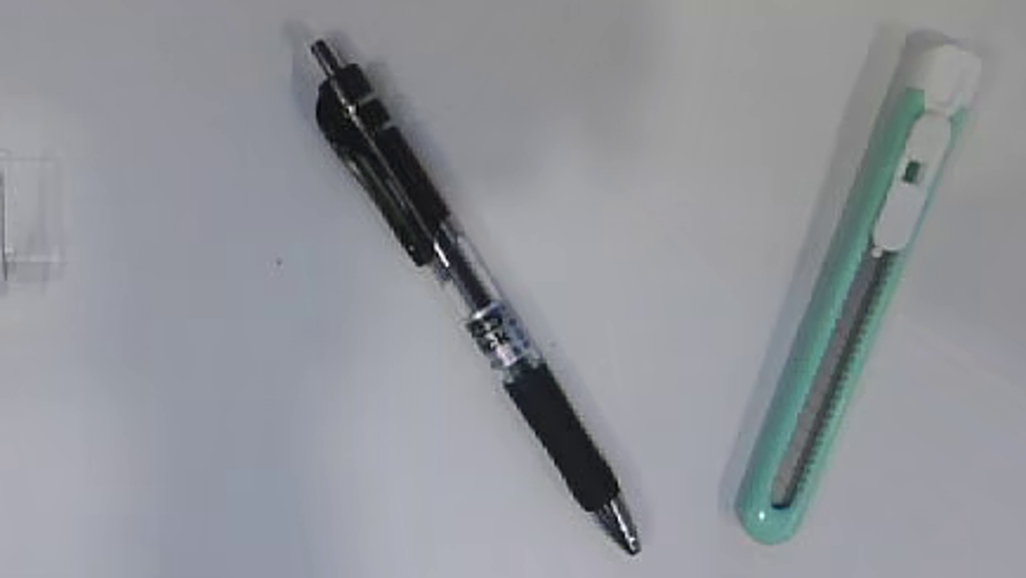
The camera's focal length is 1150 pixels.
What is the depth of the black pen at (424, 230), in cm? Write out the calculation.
Real span ≈ 14.6 cm
Opposite edges: (312, 53), (628, 554)
Span in the image = sqrt((628 - 312)^2 + (554 - 53)^2) = 592 px
Depth = focal length * real span / span in the image = 1150 * 14.6 / 592 = 28.4 cm
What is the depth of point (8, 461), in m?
0.290
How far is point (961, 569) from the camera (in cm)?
30.1
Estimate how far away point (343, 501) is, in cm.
29.4
